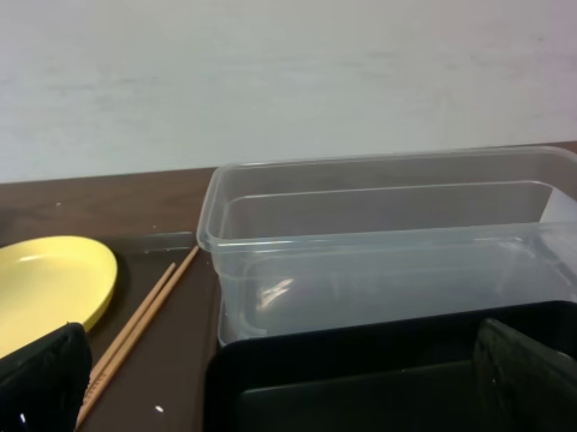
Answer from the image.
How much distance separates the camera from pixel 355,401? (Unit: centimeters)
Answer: 25 cm.
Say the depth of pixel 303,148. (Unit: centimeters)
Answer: 60 cm.
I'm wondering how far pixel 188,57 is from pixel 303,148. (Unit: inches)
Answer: 8 in.
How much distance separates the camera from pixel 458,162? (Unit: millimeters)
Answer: 350 mm.
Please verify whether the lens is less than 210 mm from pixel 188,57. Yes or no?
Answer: No.
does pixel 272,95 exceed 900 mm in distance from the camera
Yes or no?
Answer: No.
